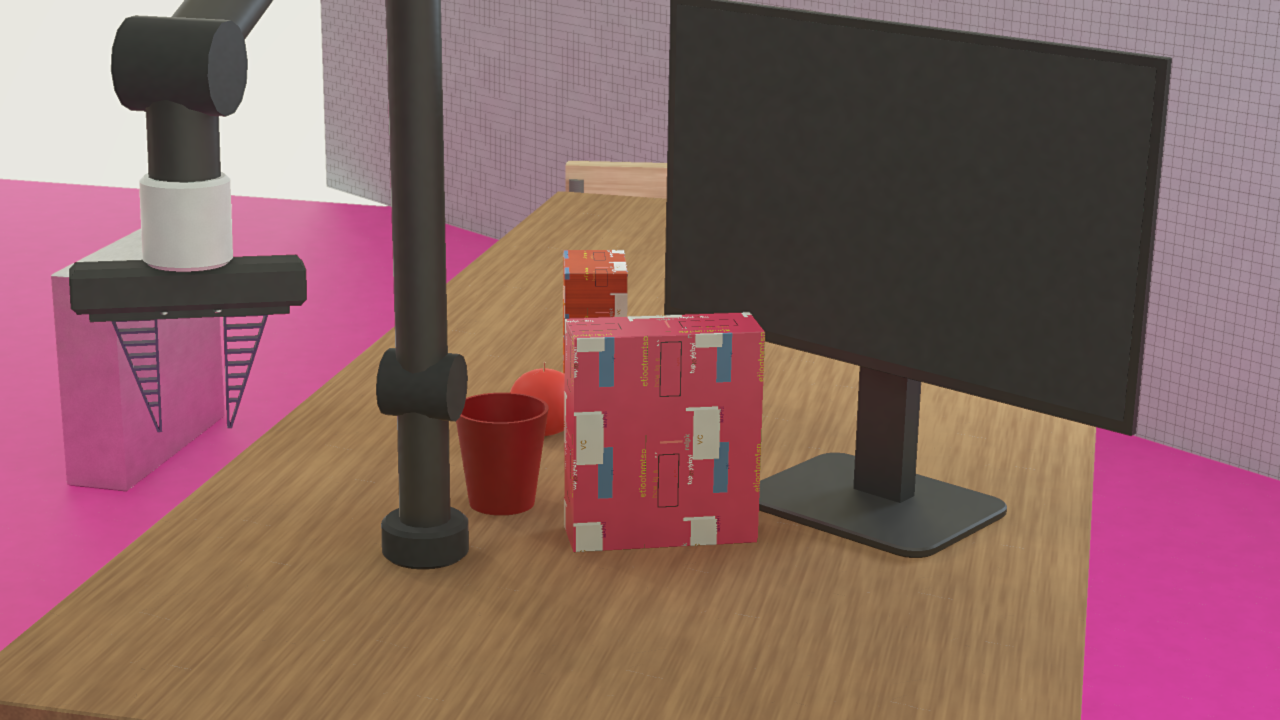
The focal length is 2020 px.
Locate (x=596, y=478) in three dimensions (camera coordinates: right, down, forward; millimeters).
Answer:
(-39, 107, 1829)

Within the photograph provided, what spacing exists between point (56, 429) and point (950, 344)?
3.337 metres

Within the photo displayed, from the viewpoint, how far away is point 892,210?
6.122 feet

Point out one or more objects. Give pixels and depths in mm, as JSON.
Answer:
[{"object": "monitor", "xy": [915, 231], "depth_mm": 1854}, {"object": "cup", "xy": [502, 450], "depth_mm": 1899}]

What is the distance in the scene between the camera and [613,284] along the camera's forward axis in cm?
215.9

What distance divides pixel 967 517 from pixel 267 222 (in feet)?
16.525

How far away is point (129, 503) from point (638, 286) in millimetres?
1988

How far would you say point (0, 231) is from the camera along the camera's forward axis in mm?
6507

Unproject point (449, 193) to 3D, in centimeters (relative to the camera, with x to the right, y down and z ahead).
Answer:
(-62.7, -54.8, 664.7)

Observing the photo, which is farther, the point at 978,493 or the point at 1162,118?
the point at 978,493

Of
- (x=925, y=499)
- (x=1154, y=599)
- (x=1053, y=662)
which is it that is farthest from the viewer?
(x=1154, y=599)

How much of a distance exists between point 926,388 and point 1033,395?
50.3 cm

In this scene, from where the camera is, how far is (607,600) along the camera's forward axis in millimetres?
1749

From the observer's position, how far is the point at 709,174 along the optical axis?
200.1cm

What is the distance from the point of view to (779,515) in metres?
1.933

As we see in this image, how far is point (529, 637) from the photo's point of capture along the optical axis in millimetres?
1677

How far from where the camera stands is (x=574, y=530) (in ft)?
6.039

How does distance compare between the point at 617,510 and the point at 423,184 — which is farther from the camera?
the point at 617,510
